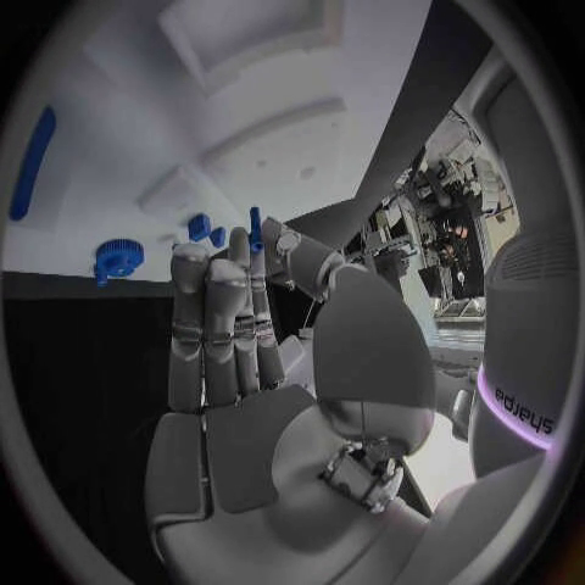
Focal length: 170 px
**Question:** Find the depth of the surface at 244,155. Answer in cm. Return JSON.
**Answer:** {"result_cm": 10.6}

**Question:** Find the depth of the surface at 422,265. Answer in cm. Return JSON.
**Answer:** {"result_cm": 261.4}

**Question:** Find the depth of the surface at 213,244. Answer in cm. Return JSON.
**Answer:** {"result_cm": 18.4}

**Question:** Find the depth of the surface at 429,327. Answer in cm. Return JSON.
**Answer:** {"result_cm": 267.4}

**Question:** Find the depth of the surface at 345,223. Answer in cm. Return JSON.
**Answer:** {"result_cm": 36.2}

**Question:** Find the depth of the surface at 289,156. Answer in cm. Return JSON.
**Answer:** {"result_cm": 12.2}

